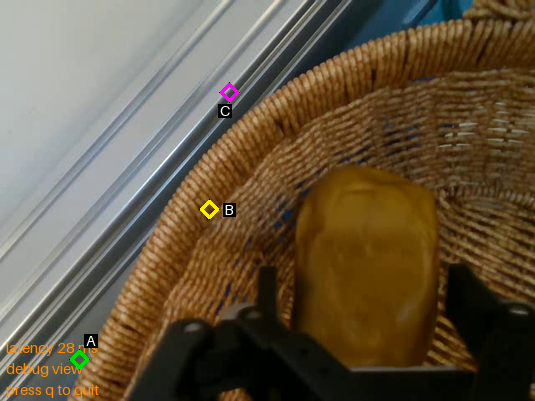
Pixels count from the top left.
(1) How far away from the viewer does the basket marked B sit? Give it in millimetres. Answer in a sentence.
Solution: Relative to the camera, the basket marked B sits at a depth of 199 mm.
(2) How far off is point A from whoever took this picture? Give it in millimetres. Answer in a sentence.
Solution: The picture puts point A at a depth of 332 mm.
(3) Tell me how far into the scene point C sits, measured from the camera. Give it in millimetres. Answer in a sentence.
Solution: The range from the camera to point C is 323 mm.
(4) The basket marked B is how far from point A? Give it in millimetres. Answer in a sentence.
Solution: Taking depth into account, point A and the basket marked B are 195 mm apart.
